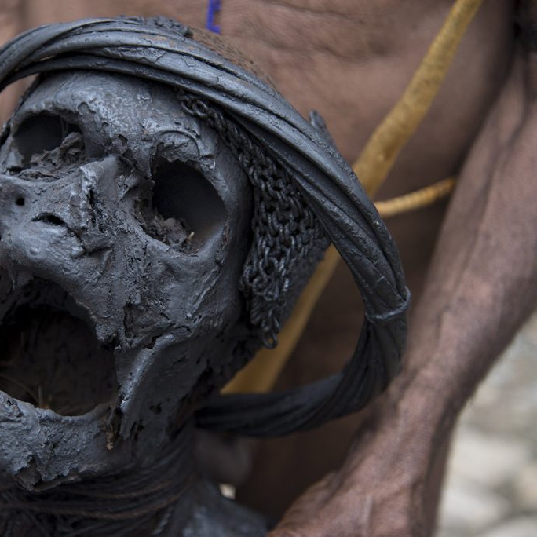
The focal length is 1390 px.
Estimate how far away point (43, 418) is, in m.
0.667
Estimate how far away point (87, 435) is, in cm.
68.3
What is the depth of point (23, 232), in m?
0.656
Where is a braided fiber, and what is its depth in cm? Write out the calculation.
Pixel: (270, 166)
Edges: (48, 25), (399, 359)
Size in the image = sqrt((399 - 48)**2 + (359 - 25)**2) = 485 px
Real size ~ 23.9 cm
Depth = focal length * real size / size in the image = 1390 * 23.9 / 485 = 68.5 cm
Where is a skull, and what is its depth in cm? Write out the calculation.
Pixel: (94, 283)
Edges: (36, 487), (152, 85)
Size in the image = sqrt((152 - 36)**2 + (487 - 85)**2) = 418 px
Real size ~ 20.5 cm
Depth = focal length * real size / size in the image = 1390 * 20.5 / 418 = 68.2 cm
